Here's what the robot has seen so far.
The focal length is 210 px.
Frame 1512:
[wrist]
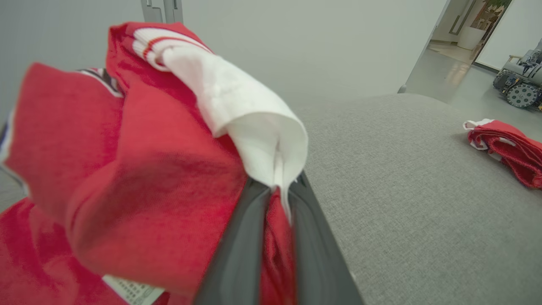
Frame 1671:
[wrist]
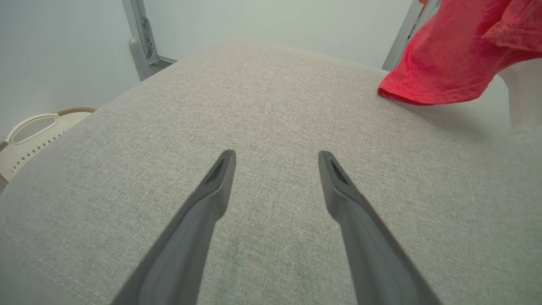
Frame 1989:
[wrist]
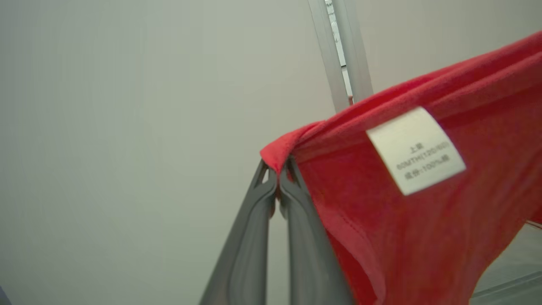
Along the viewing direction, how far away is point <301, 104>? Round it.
0.42 metres.
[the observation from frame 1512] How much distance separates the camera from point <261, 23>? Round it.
0.53 metres.
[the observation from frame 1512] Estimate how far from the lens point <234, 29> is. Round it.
0.51 metres.
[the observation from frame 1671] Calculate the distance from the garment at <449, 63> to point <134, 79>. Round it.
0.84 metres.
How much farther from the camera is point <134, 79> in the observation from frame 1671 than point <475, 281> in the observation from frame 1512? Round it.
0.54 metres.
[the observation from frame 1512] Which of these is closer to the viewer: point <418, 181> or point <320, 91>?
Point <418, 181>.
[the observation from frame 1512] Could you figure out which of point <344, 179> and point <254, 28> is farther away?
Point <254, 28>.
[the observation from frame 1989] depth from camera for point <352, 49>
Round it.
0.39 metres.
